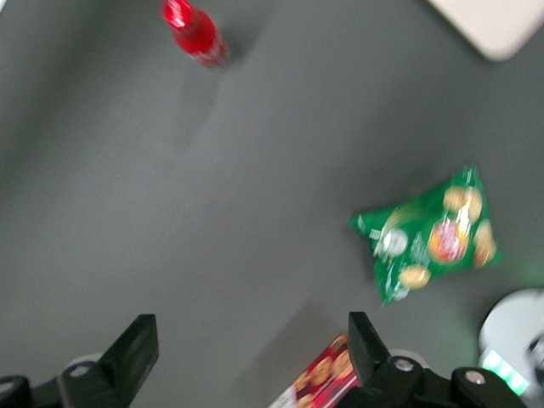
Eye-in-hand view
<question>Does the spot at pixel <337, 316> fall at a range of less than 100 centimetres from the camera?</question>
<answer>yes</answer>
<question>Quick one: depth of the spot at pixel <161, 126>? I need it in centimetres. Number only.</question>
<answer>52.3</answer>
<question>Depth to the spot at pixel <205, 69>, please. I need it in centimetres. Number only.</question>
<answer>50.3</answer>
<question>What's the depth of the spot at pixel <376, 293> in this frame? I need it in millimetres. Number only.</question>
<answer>579</answer>
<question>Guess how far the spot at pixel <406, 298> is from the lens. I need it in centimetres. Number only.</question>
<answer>55.5</answer>
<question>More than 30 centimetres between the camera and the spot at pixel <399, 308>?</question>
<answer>yes</answer>
